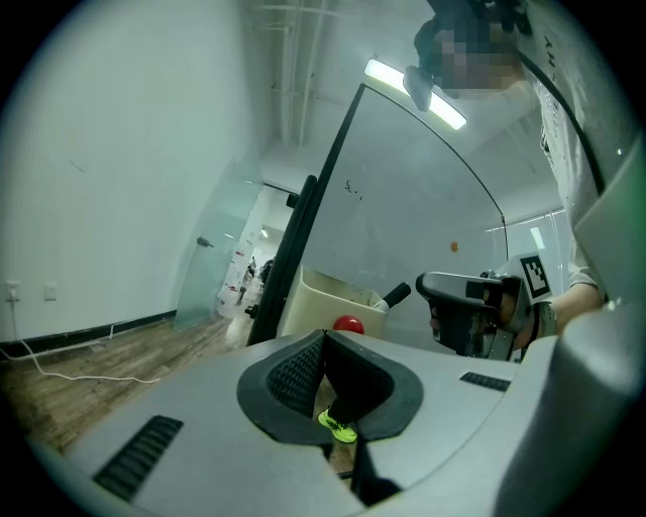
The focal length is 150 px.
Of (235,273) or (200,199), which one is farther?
(235,273)

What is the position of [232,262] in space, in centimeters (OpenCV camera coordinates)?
(-151.6, 7.2, 232.6)

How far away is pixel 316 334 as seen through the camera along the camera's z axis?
98mm

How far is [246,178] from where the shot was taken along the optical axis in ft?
6.843

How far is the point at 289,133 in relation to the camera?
2.355 metres

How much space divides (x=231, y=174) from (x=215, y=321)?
84.25 inches

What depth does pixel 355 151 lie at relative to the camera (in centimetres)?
32.1

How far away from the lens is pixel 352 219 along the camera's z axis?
0.966ft

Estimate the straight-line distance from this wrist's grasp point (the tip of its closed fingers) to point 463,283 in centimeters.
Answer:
15.4

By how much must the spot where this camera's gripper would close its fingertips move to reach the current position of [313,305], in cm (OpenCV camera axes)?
(-1.8, -0.5, 4.1)

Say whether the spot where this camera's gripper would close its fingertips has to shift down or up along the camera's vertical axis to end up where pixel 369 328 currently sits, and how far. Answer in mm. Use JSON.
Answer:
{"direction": "down", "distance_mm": 29}

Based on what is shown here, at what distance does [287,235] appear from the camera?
24.6 cm

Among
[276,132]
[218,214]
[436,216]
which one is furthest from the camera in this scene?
[276,132]

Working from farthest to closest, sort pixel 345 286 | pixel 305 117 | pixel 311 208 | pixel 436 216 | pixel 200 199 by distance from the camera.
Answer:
pixel 305 117
pixel 200 199
pixel 436 216
pixel 311 208
pixel 345 286

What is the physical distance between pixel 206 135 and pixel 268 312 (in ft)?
6.395

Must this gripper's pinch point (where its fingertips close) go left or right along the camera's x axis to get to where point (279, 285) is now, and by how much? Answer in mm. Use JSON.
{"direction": "left", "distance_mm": 78}

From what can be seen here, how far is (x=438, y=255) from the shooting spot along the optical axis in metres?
0.371

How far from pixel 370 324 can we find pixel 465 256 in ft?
1.742

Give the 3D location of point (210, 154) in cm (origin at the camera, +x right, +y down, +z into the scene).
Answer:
(-123.9, -112.8, 125.4)

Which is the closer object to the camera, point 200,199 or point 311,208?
point 311,208

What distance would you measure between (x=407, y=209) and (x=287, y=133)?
308.4 cm

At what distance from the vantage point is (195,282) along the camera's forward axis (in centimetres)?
152.3

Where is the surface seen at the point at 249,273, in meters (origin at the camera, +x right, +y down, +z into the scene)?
(-1.599, 0.335, 3.111)

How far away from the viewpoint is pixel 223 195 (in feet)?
5.618

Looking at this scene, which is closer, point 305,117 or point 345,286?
point 345,286

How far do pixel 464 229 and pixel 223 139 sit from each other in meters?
2.322

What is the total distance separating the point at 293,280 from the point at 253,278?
3.306 m
